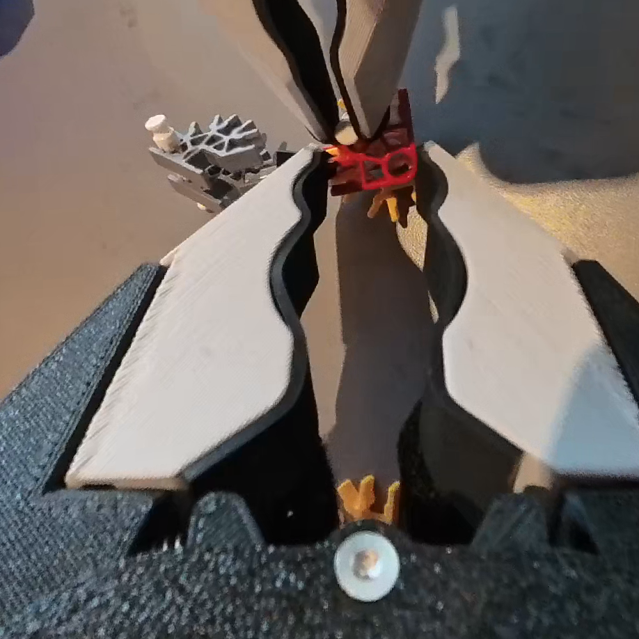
From the lens, the red connector located at (380, 168) is about 0.13 meters away.
The surface at (131, 279) is at a depth of 0.09 meters.
Looking through the camera, the surface at (615, 296) is about 0.08 meters away.
